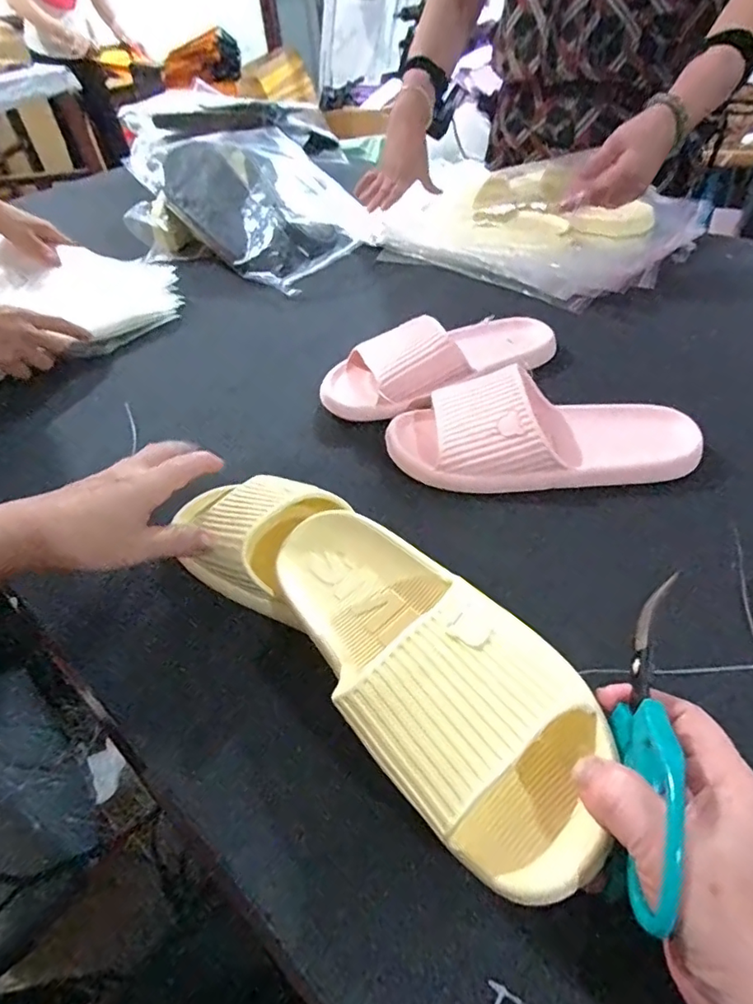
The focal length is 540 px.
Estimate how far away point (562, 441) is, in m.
0.435
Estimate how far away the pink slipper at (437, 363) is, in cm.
56.0
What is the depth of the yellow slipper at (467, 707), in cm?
29.6
